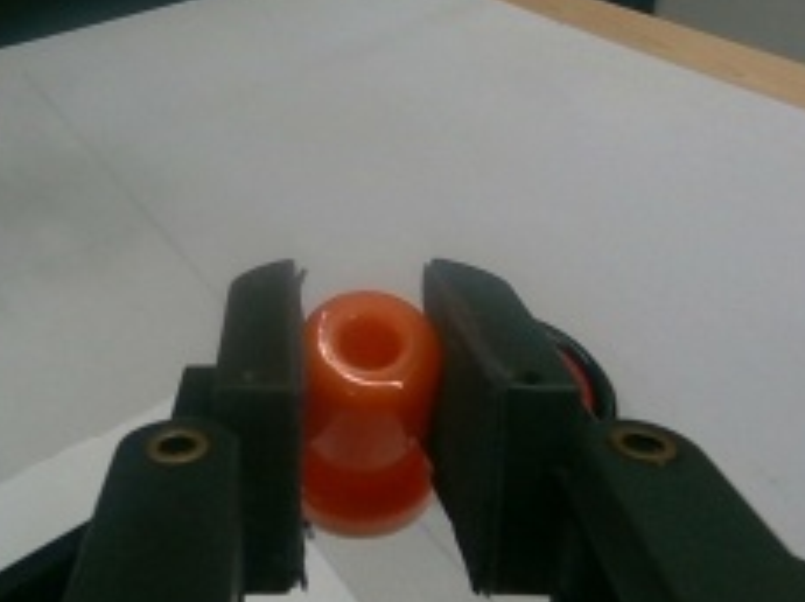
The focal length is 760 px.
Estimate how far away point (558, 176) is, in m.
0.334
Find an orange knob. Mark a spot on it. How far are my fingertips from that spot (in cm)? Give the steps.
Where the fingertips would meet: pixel (356, 327), depth ≈ 11.2 cm
Orange knob: pixel (372, 351), depth ≈ 9.4 cm
Forward = object depth − fingertip depth = 9.4 − 11.2 = -1.8 cm
Right of the fingertips ≈ 0.1 cm
Down from the fingertips ≈ 0.2 cm
Straight-line distance = √(forward² + right² + down²) = √((-1.8)² + 0.1² + 0.2²) = 1.8 cm
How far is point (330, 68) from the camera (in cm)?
43.8
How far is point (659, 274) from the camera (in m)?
0.278
